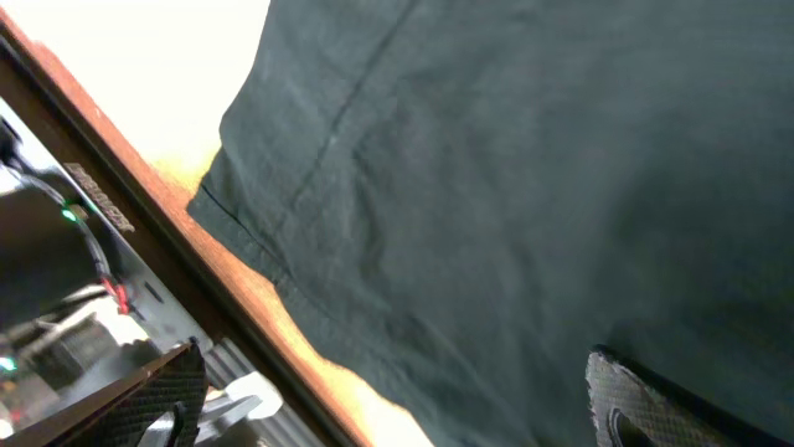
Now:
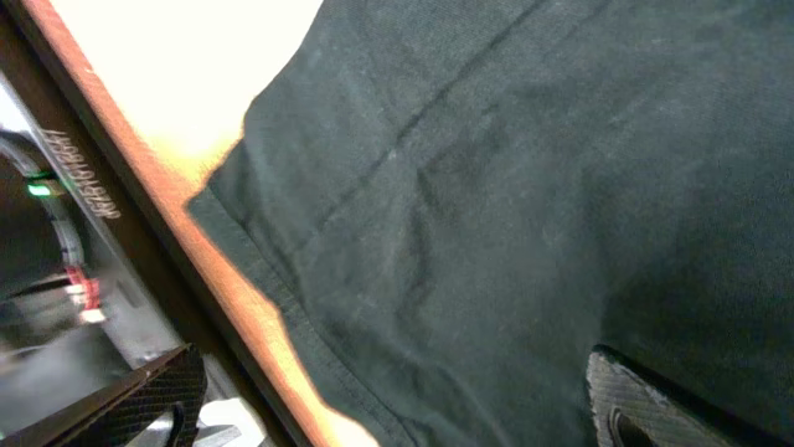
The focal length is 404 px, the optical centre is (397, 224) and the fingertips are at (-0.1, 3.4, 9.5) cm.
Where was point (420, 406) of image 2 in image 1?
[395, 345]
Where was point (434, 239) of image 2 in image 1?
[377, 202]
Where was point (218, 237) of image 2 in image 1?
[217, 231]
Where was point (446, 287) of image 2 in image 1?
[394, 241]
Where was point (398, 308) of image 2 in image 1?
[362, 264]
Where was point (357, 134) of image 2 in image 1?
[305, 129]
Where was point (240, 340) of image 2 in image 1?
[252, 324]
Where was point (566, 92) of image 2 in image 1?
[439, 71]
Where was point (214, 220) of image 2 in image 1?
[211, 216]
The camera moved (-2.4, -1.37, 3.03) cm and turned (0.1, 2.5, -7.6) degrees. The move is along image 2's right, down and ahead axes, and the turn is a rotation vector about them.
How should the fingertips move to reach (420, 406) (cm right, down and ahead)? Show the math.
Same point in image 1: (395, 345)
Lens distortion: small
With the camera's turn undone = (395, 345) rotated by (-0.1, -2.5, 7.6) degrees = (361, 344)
Shift in y = 344 - 406 = -62 px
Pixels from centre = 344 - 224 = 120 px
Depth = (focal length * move down - pixels from centre * move ahead) / shift = (404 * (-1.37) - 120 * 3.03) / (-62) = (-553.48 - 363.6) / (-62) = -917.08 / (-62) = 14.8 cm
Right of the camera = (x - centre x) * depth / focal length = (420 - 397) * 14.8 / 404 = 0.8 cm
Down from the camera = (y - centre y) * depth / focal length = (406 - 224) * 14.8 / 404 = 6.7 cm
From the fingertips = (right, down, depth) - fingertips = (0.8, 6.7, 14.8) - (-0.1, 3.4, 9.5) = (0.9, 3.3, 5.3) cm
Between the fingers? no
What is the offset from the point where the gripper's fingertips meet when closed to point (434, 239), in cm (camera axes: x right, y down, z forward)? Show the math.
Same point in image 1: (377, 202)
Lens distortion: small
With the camera's turn undone = (377, 202) rotated by (-0.1, -2.5, 7.6) degrees = (362, 199)
Shift in x = 362 - 434 = -72 px
Pixels from centre = 362 - 397 = -35 px
Depth = (focal length * move right - pixels from centre * move ahead) / shift = (404 * (-2.4) - (-35) * 3.03) / (-72) = (-969.6 - (-106.05)) / (-72) = -863.55 / (-72) = 12.0 cm
Right of the camera = (x - centre x) * depth / focal length = (434 - 397) * 12.0 / 404 = 1.1 cm
Down from the camera = (y - centre y) * depth / focal length = (239 - 224) * 12.0 / 404 = 0.4 cm
From the fingertips = (right, down, depth) - fingertips = (1.1, 0.4, 12.0) - (-0.1, 3.4, 9.5) = (1.2, -3.0, 2.5) cm
Between the fingers? no
